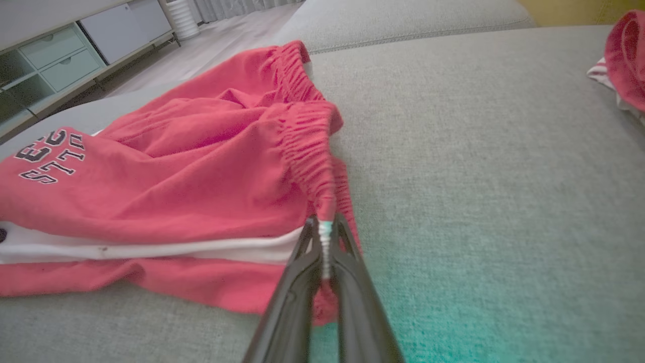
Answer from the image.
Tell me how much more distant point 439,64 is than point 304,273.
14.6 cm

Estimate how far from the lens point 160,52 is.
253.7 cm

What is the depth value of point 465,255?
10.5 cm

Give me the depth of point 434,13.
43.8 cm

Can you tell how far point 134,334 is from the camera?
11.5 cm

